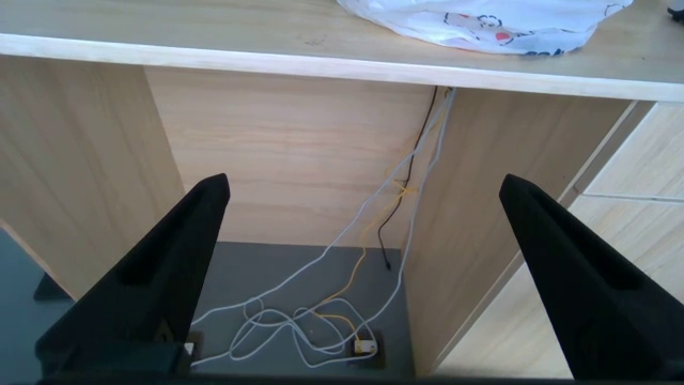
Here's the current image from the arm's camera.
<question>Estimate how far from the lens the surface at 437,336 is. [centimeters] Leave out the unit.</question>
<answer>91.8</answer>
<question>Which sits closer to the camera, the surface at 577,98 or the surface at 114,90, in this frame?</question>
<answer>surface at 577,98</answer>
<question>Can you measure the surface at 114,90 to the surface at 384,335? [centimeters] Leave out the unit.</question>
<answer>96.9</answer>
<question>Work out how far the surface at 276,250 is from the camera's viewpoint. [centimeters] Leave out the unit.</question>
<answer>129.9</answer>
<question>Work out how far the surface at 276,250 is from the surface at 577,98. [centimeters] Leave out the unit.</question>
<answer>104.2</answer>
